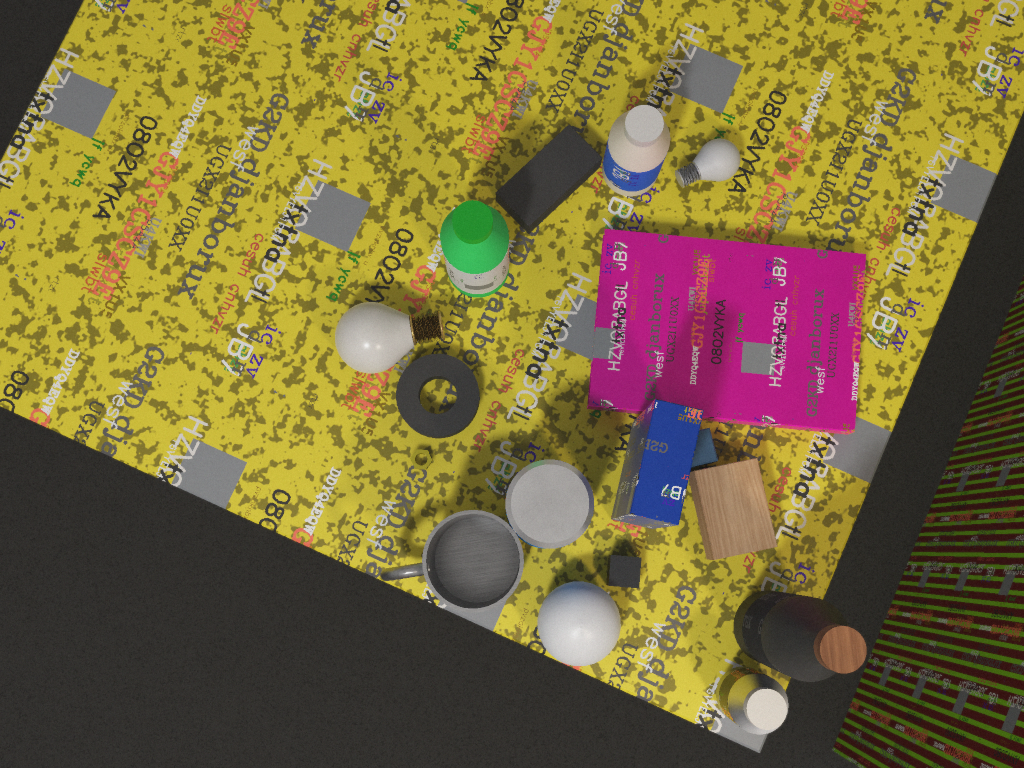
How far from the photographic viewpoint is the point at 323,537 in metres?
1.040

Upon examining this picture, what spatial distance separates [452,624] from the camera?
1919 mm

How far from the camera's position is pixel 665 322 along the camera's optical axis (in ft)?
3.414

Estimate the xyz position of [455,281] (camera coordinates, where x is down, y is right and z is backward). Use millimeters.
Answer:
(-85, -47, -1033)

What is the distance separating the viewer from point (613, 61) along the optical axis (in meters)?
1.094

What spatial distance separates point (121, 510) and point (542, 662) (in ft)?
2.280

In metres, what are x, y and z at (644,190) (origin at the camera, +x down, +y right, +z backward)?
(-0.166, 0.114, -1.069)

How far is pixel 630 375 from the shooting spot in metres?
1.035

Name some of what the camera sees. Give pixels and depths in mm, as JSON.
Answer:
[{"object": "bottle", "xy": [475, 248], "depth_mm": 937}]

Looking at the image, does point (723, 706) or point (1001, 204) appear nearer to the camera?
point (723, 706)

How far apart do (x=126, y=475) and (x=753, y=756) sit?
3.474 ft

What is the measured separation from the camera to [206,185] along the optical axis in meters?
1.079

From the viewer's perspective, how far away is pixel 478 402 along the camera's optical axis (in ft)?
3.400

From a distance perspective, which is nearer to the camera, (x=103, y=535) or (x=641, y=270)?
(x=641, y=270)

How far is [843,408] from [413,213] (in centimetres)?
39.9

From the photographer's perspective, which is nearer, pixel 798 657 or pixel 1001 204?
pixel 798 657

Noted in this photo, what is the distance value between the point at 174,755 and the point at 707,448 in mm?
1218

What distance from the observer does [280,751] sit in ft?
6.215
